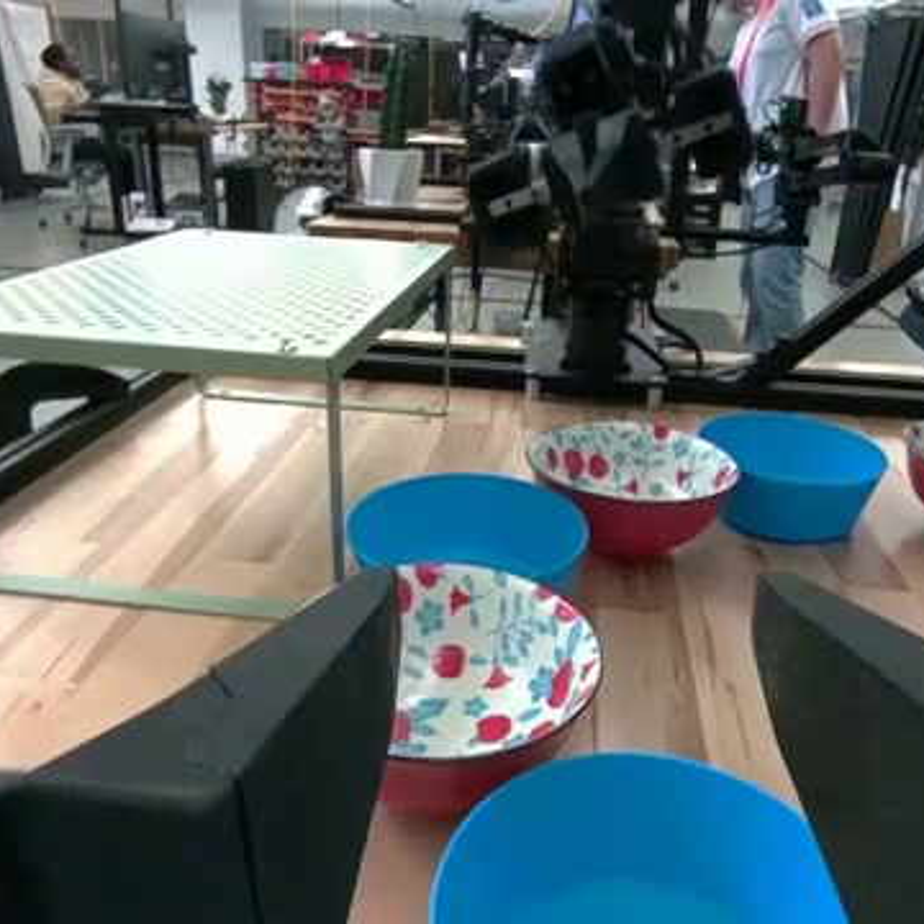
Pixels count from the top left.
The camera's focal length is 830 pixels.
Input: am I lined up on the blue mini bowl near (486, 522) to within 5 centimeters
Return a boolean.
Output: False
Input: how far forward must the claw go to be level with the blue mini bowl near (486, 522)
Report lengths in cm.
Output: 32
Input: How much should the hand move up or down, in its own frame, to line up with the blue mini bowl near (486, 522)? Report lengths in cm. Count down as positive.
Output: 13
